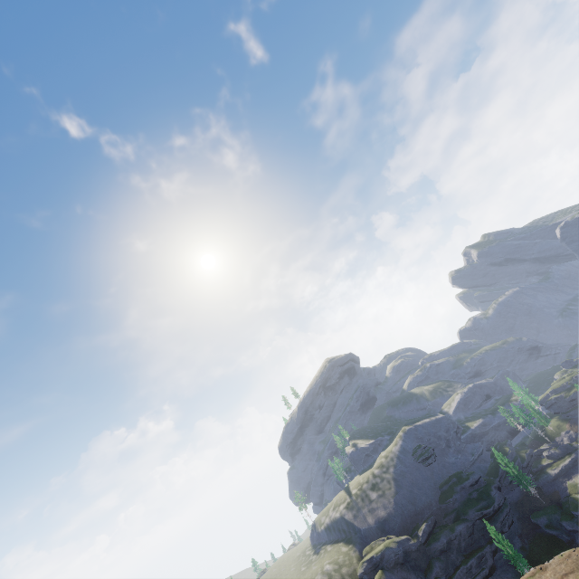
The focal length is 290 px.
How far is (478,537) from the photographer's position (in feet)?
242

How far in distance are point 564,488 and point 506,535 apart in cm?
1934

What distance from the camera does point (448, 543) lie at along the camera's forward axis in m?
72.2

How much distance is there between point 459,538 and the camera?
72.7 metres

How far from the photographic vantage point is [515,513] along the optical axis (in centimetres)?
7862

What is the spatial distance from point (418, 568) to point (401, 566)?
4640 mm

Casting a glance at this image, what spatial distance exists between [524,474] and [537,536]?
1295 centimetres

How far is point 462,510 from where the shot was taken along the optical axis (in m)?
78.0

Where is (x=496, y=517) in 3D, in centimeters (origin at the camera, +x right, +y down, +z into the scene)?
(5347, 5908, 7488)

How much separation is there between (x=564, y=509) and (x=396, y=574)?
145 feet

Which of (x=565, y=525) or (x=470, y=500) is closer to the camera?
(x=565, y=525)

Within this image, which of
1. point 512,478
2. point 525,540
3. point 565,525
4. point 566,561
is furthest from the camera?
point 512,478

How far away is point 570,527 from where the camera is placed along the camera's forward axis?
2635 inches

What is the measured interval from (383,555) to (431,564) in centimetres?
1191

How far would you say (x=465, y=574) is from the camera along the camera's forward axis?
67438 mm

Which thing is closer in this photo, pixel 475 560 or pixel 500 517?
pixel 475 560

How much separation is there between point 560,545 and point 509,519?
9543mm

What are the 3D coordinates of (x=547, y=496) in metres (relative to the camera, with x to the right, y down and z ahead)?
(68.25, 54.63, 76.50)

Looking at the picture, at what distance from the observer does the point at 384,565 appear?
69.7 meters

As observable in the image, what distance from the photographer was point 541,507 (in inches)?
2965

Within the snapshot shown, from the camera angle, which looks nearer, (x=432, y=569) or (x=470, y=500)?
(x=432, y=569)

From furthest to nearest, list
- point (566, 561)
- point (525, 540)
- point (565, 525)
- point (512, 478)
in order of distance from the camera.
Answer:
1. point (512, 478)
2. point (525, 540)
3. point (565, 525)
4. point (566, 561)

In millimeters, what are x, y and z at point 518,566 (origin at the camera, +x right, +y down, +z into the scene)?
(48621, 58786, 61375)
